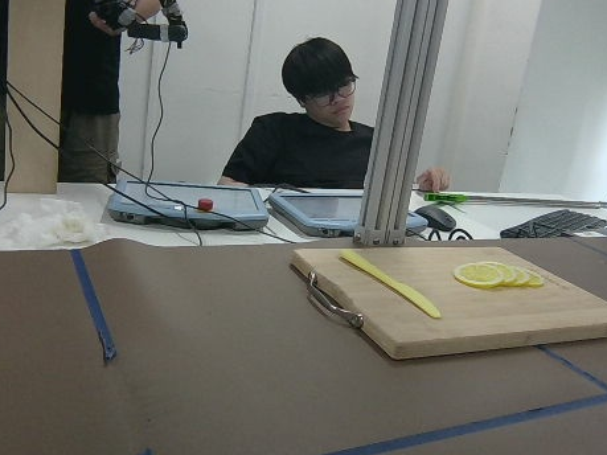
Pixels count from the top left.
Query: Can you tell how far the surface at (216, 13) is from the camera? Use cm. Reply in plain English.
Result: The surface at (216, 13) has a depth from the camera of 256.0 centimeters.
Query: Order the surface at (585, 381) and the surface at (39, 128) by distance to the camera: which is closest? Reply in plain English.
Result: Between the surface at (585, 381) and the surface at (39, 128), the one closer to the camera is the surface at (585, 381).
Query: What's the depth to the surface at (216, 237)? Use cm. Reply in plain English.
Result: The estimated depth of the surface at (216, 237) from the camera is 112.1 centimeters.
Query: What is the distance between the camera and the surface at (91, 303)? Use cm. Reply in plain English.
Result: The surface at (91, 303) lies at roughly 57.2 centimeters from the camera.
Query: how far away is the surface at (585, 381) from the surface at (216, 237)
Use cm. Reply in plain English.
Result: The surface at (585, 381) lies at a distance from the surface at (216, 237) of about 70.9 centimeters.
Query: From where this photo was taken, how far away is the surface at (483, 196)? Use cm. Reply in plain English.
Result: The surface at (483, 196) has a depth from the camera of 177.2 centimeters.
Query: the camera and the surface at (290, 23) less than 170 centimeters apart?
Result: no
